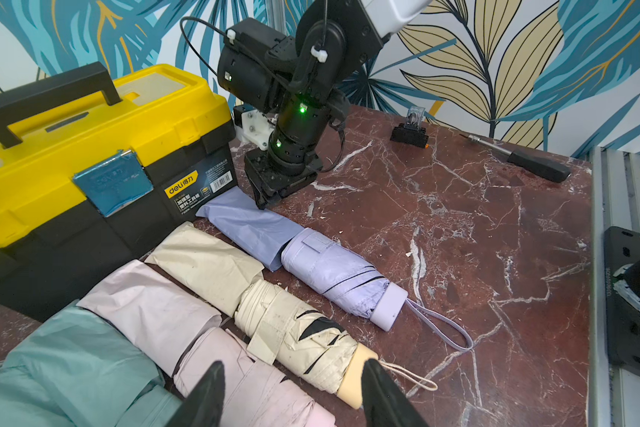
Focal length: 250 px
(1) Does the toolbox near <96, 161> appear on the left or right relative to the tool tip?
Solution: left
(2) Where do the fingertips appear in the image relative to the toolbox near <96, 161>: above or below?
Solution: below
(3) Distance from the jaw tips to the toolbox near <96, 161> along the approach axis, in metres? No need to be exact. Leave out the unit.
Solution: 0.22
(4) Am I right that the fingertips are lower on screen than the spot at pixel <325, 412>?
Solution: no
